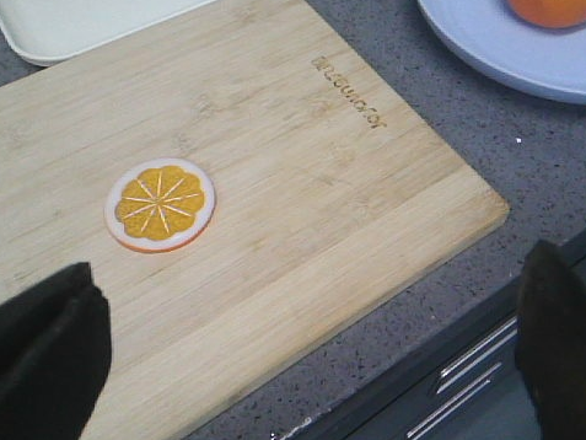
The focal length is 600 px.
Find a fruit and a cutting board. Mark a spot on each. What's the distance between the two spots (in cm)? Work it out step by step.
Fruit: at (160, 204), depth ≈ 32.2 cm
Cutting board: at (343, 196), depth ≈ 33.2 cm
Gap in the image plane ≈ 9.8 cm
Depth gap = 33.2 - 32.2 = 1.0 cm
Total distance = √(gap in the image plane² + depth gap²) = √(9.8² + 1.0²) = 9.9 cm
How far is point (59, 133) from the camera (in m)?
0.351
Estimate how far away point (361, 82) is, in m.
0.376
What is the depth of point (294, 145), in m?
0.352
